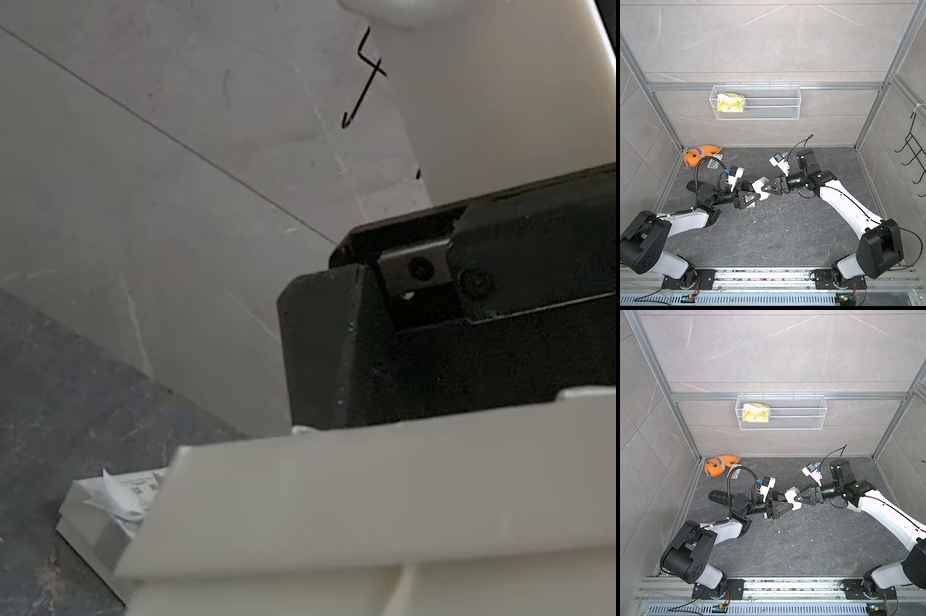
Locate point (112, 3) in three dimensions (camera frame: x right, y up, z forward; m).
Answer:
(-0.155, 0.246, 0.758)

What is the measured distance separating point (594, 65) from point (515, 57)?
0.015m

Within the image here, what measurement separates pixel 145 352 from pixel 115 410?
0.146 meters

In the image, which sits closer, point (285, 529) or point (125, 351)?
point (285, 529)

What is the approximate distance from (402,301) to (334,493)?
87 mm

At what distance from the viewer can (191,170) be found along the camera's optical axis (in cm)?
76.5

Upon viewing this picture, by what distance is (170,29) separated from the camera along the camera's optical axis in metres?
0.748

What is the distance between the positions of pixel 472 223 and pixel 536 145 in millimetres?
19

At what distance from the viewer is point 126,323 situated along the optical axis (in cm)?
80.4

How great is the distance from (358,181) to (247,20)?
0.158 m

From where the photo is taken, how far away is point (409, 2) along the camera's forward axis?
12.3 cm

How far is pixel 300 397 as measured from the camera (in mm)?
148

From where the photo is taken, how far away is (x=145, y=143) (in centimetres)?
77.2

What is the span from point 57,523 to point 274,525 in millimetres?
462

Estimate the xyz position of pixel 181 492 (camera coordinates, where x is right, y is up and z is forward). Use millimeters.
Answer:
(-13, -20, 89)

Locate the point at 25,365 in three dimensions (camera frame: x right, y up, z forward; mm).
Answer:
(-209, -48, 666)

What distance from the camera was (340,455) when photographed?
0.258ft

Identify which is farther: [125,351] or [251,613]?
[125,351]

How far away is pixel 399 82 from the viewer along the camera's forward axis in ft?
0.473

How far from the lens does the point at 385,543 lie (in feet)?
0.225
